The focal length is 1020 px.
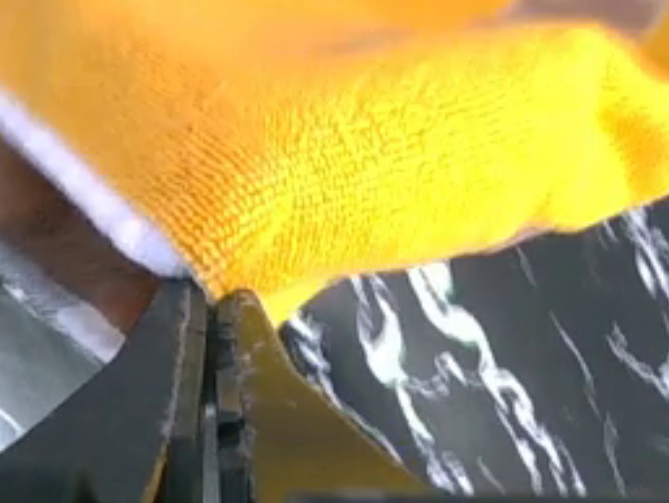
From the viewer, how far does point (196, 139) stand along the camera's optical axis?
5.62 inches

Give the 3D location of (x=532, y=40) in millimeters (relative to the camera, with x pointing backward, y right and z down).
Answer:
(-164, 31, -34)

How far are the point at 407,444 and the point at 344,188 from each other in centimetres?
6.1

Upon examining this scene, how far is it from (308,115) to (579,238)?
413 mm

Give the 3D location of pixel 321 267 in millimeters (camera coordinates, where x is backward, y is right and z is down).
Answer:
(-148, -2, 2)

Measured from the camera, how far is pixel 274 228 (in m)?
0.141

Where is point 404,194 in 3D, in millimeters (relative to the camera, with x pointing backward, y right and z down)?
(-152, 10, -9)

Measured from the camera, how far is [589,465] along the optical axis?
525 millimetres

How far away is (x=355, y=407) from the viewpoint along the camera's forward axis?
0.326ft

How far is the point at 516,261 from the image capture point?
20.26 inches

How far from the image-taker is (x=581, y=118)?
0.167 m

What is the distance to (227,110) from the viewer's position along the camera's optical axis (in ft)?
0.481

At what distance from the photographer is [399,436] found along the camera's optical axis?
0.304ft

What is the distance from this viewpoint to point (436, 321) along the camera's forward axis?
1.589 feet

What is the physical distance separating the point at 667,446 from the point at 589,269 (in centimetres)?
10.2
